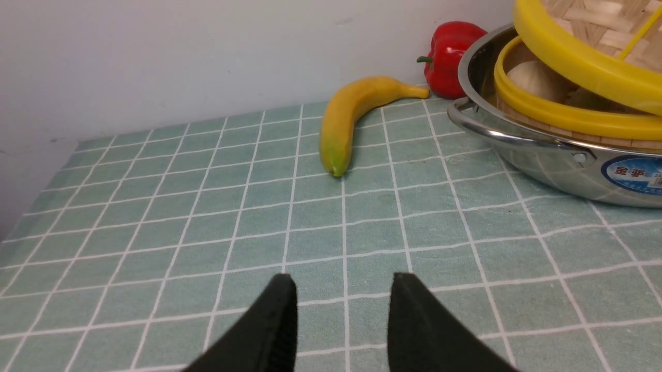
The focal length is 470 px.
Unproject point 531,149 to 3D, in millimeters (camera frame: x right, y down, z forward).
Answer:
(136, -29, 321)

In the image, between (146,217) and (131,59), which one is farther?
(131,59)

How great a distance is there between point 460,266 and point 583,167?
0.11 m

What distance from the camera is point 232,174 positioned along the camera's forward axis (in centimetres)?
45.6

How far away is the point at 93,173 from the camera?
0.50 meters

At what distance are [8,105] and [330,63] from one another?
370 mm

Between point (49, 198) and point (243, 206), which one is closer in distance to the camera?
point (243, 206)

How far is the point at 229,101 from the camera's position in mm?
551

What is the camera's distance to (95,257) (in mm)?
387

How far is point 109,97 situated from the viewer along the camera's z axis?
0.54m

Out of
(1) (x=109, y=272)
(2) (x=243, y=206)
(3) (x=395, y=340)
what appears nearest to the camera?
(3) (x=395, y=340)

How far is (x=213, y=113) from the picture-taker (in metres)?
0.56

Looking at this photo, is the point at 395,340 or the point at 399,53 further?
the point at 399,53

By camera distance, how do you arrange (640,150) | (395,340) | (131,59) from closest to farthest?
(395,340), (640,150), (131,59)

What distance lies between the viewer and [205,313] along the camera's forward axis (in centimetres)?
32.2

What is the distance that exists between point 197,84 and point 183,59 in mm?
32

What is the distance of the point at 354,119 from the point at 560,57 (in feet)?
0.70

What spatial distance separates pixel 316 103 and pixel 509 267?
319mm

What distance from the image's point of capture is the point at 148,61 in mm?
515

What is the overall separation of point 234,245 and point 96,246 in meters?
0.12

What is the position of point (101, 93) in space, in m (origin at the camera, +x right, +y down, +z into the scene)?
(-0.263, -0.112, 0.533)

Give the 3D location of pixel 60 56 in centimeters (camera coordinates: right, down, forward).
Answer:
(-29.3, -14.6, 50.4)

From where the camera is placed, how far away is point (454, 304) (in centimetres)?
29.9
